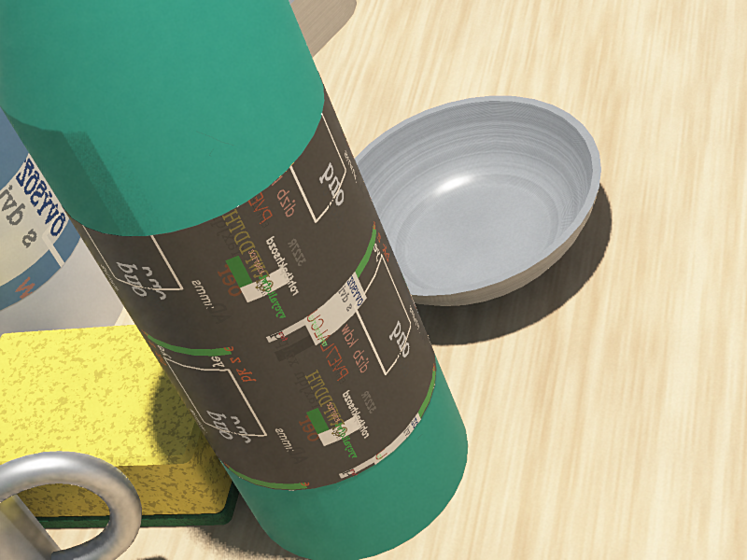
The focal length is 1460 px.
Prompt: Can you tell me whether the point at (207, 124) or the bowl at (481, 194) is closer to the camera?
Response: the point at (207, 124)

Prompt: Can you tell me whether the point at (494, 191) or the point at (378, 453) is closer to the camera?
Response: the point at (378, 453)

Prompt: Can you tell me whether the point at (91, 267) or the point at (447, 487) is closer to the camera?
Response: the point at (447, 487)

